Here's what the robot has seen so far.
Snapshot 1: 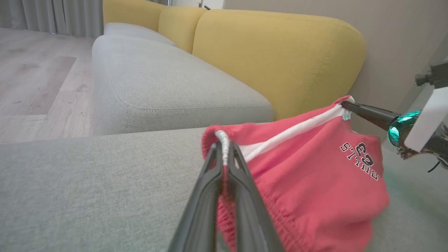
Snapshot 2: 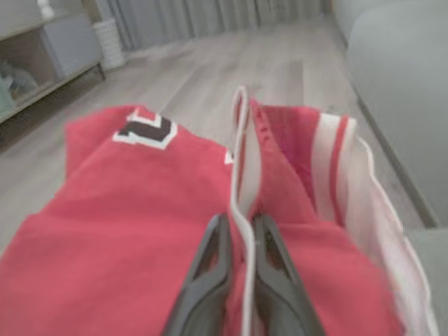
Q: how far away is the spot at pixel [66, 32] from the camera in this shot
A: From where the picture was taken, the spot at pixel [66, 32] is about 2.333 metres away.
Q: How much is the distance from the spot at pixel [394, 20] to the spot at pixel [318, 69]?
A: The direct distance between the spot at pixel [394, 20] and the spot at pixel [318, 69] works out to 0.894 metres.
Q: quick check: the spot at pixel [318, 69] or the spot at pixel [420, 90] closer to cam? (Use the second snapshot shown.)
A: Checking the spot at pixel [318, 69] against the spot at pixel [420, 90], the one with less depth is the spot at pixel [420, 90].
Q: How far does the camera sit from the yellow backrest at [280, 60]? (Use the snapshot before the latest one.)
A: Measured from the camera, the yellow backrest at [280, 60] is 0.693 metres away.
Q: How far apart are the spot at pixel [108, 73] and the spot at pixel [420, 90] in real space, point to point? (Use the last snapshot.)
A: The distance of the spot at pixel [108, 73] from the spot at pixel [420, 90] is about 2.686 metres.
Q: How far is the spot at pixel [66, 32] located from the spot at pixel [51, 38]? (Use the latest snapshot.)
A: The real-world distance between the spot at pixel [66, 32] and the spot at pixel [51, 38] is approximately 0.158 metres.
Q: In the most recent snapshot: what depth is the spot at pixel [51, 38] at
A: The scene depth at the spot at pixel [51, 38] is 2.204 metres.
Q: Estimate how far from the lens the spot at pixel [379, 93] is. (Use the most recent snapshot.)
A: From the lens, the spot at pixel [379, 93] is about 0.931 metres away.
